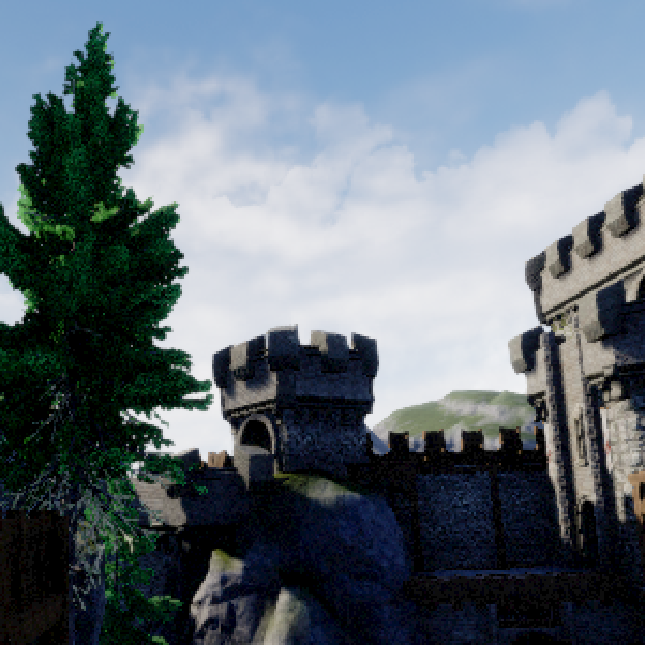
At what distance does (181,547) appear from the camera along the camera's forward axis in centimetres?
3062

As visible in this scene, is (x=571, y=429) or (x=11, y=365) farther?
(x=571, y=429)

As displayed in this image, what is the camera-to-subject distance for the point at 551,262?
43.8 metres

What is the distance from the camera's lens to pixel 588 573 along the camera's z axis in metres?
30.6

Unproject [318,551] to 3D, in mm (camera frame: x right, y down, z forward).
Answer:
(-274, 9718, 28273)

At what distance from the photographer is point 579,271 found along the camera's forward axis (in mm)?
41961

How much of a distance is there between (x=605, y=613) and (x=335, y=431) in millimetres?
13511

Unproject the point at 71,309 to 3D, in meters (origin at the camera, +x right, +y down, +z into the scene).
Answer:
(-4.46, -0.21, 11.64)

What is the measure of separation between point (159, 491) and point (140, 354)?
2252 centimetres

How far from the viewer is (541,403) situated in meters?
37.2

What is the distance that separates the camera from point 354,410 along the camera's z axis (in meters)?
35.5

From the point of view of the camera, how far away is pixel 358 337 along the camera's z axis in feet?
119

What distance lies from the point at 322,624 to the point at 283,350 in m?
12.6

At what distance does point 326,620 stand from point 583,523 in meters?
14.4

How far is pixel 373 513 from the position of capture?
2991cm

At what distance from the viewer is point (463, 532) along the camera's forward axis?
36453mm

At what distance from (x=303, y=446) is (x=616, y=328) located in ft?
45.5

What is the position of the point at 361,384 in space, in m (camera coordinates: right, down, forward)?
(1.68, 3.36, 35.55)

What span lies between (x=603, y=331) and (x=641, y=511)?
24.7ft
